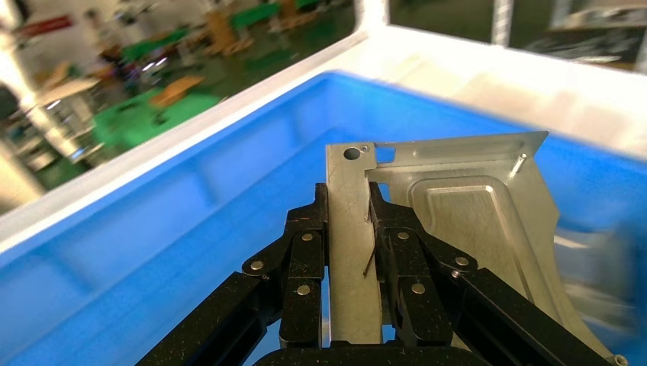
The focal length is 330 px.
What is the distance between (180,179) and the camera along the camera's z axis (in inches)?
11.88

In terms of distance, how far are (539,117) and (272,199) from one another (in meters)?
0.393

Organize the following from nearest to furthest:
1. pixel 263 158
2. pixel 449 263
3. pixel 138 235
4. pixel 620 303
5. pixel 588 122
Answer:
pixel 449 263 < pixel 620 303 < pixel 138 235 < pixel 263 158 < pixel 588 122

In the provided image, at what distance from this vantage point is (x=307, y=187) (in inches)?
14.15

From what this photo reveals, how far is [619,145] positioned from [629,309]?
25.5cm

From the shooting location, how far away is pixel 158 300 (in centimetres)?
27.8

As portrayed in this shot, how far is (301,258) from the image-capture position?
10.9 centimetres

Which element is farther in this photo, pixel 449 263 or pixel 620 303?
pixel 620 303

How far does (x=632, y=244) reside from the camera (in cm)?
25.9

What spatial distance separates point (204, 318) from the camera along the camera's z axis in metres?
0.086

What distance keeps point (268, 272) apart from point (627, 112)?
550mm

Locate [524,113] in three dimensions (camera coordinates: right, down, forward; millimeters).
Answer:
(289, -107, 476)

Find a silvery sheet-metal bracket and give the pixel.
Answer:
(457, 221)

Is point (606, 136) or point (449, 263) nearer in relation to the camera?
point (449, 263)

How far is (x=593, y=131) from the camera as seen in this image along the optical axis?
425mm

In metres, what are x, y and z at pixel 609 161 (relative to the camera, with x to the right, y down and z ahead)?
(0.224, -0.020, 0.258)

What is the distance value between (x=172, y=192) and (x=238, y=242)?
0.075 metres

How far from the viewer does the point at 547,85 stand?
0.512 m
